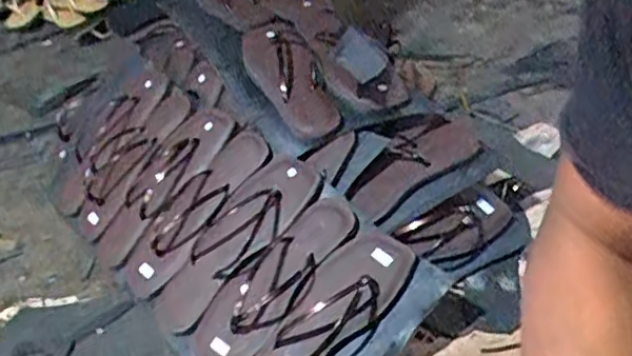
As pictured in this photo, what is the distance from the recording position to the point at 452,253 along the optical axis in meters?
0.810

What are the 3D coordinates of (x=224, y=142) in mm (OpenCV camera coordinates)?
(-121, -47, 879)

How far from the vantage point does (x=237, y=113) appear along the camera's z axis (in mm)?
908

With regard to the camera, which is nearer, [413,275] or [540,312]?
[540,312]

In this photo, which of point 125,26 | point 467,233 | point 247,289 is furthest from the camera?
point 125,26

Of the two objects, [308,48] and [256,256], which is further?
[308,48]

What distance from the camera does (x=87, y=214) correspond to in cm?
94.2

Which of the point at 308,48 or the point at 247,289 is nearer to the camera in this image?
the point at 247,289

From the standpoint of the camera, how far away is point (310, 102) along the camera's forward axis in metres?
0.891

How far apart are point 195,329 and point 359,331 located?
0.195m

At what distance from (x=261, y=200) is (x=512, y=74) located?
0.715 m

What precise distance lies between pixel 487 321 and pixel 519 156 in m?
0.345

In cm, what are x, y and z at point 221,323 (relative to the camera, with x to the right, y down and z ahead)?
(-10.7, 16.5, 74.8)

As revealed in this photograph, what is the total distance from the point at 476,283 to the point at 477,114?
0.435 metres

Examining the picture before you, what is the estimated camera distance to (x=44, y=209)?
1029mm

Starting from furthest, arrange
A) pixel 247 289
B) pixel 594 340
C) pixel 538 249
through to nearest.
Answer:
pixel 247 289 → pixel 538 249 → pixel 594 340

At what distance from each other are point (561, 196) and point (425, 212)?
0.425 metres

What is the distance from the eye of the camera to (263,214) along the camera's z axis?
2.572 ft

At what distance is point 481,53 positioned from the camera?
140.9 cm

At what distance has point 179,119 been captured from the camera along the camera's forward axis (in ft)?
2.997

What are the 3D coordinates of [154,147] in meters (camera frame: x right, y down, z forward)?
(-0.221, -0.041, 0.902)

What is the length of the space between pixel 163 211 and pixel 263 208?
14.2 centimetres

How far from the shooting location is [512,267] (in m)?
0.832
